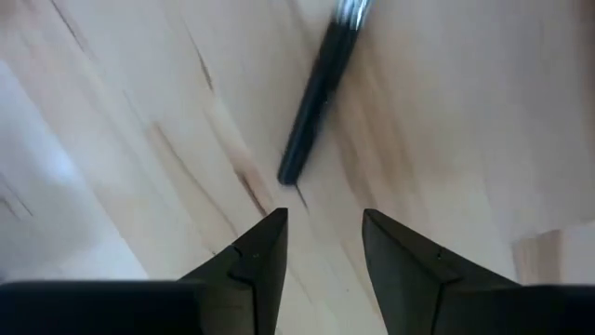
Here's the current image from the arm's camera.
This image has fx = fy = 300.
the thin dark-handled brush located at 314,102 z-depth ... 12.0 centimeters
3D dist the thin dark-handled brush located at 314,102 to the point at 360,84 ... 2.0 centimeters
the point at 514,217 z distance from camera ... 12.9 centimeters
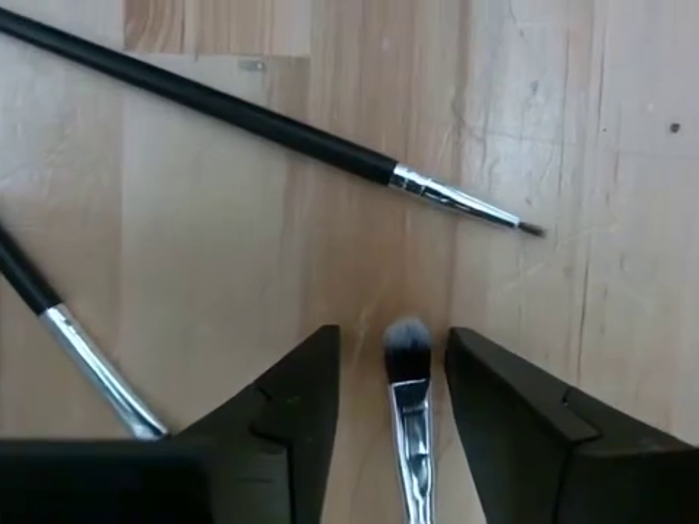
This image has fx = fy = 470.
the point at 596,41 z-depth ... 10.2 centimeters
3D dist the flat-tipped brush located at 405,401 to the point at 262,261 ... 4.6 centimeters
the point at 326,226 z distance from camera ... 10.9 centimeters
